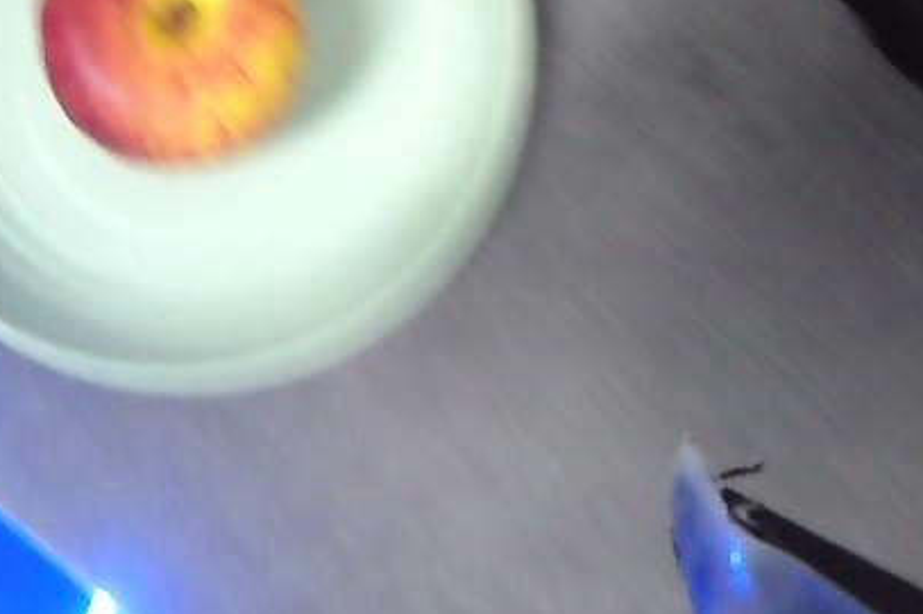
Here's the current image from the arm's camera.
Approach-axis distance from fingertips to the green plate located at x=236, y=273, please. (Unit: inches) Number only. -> 7.4
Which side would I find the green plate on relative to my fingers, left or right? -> left
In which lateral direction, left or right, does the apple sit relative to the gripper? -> left
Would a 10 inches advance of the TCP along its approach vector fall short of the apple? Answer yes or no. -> No.
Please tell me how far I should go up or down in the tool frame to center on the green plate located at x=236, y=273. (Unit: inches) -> 1.4 down
